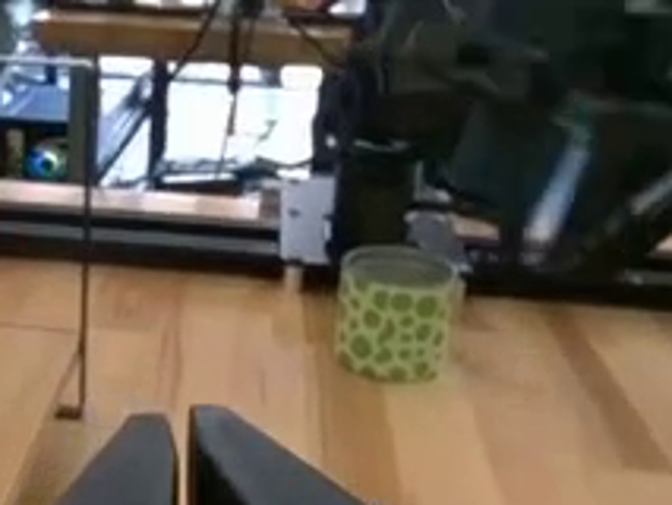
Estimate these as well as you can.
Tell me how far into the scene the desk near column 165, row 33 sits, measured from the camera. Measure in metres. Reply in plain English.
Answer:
The distance from the camera to the desk near column 165, row 33 is 2.099 m.
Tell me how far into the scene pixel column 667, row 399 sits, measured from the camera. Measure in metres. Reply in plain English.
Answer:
The distance from the camera to pixel column 667, row 399 is 0.610 m.
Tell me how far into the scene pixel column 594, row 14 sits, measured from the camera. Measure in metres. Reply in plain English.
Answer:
The distance from the camera to pixel column 594, row 14 is 0.458 m.
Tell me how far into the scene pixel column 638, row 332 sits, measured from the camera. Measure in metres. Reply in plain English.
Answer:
The distance from the camera to pixel column 638, row 332 is 0.702 m.
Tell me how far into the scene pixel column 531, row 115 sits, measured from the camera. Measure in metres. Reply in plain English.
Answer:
The distance from the camera to pixel column 531, row 115 is 0.493 m.
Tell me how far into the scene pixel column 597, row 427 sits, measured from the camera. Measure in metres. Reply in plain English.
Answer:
The distance from the camera to pixel column 597, row 427 is 0.570 m.
